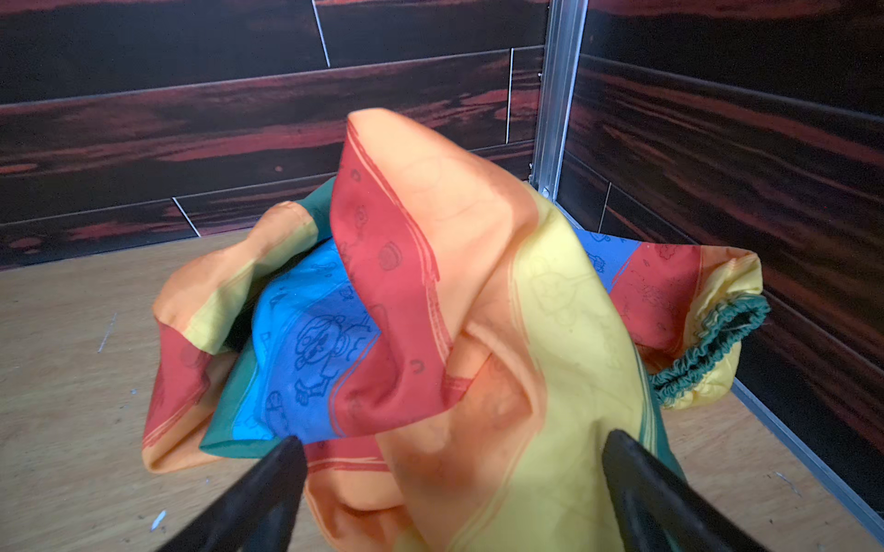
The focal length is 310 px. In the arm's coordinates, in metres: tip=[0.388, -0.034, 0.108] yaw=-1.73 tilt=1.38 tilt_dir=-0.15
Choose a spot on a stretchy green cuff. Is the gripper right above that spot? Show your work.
Stretchy green cuff: at (708, 348)
Going straight down, the gripper lands at: (459, 546)
Error right in the picture: about 0.135 m
Error up in the picture: about 0.059 m
Picture right, in the arm's axes = (cos(yaw), sin(yaw)) = (cos(-1.73), sin(-1.73)) = (-0.159, -0.987)
Picture up, in the arm's axes = (-sin(yaw), cos(yaw)) = (0.987, -0.159)
Move = error right * picture right + error up * picture up = 0.135 * (-0.159, -0.987) + 0.059 * (0.987, -0.159) = (0.037, -0.143) m
Goal = tip + move = (0.388, -0.034) + (0.037, -0.143) = (0.425, -0.177) m
Length of the move = sqrt(0.037^2 + (-0.143)^2) = 0.148 m
Lined up (within 0.02 m)? 0.148 >= 0.02, so no
